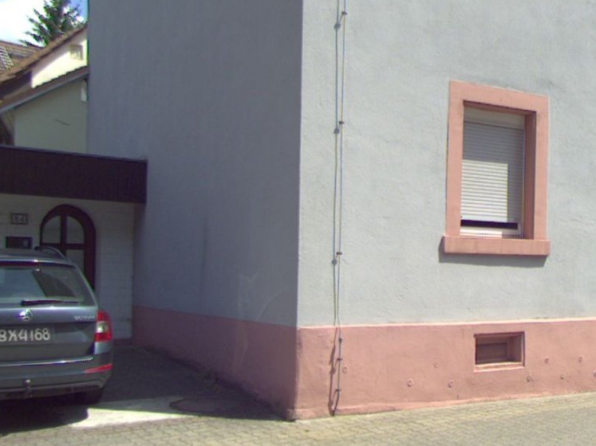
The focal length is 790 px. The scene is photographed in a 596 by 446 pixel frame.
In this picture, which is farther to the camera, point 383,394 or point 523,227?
point 523,227

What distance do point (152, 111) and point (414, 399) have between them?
6152 millimetres

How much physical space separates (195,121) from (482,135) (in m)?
3.66

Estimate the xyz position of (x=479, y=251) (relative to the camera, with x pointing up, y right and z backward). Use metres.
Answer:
(-0.28, 1.95, -8.32)

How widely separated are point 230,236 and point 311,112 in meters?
2.12

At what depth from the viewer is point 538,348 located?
8545 mm

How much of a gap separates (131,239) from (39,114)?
14.2ft

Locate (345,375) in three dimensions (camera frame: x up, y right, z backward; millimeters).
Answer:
(-1412, 462, -7556)

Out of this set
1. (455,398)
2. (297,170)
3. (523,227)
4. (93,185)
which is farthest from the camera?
(93,185)

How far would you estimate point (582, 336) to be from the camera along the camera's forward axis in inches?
347

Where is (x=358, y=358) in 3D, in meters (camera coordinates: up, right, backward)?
(-1.27, 0.60, -7.61)

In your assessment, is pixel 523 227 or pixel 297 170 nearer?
pixel 297 170

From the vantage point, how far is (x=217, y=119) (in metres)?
9.56

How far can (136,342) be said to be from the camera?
12362mm

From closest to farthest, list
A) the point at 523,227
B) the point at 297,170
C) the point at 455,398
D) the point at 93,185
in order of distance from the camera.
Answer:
the point at 297,170
the point at 455,398
the point at 523,227
the point at 93,185

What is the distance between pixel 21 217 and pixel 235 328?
4.50 m

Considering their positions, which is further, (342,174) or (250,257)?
(250,257)

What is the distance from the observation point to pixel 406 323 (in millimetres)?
7835

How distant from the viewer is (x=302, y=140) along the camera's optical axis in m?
7.52

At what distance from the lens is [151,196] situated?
11.9m

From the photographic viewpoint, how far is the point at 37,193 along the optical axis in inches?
447

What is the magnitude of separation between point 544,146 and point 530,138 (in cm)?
17

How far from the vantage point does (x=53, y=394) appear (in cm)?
715
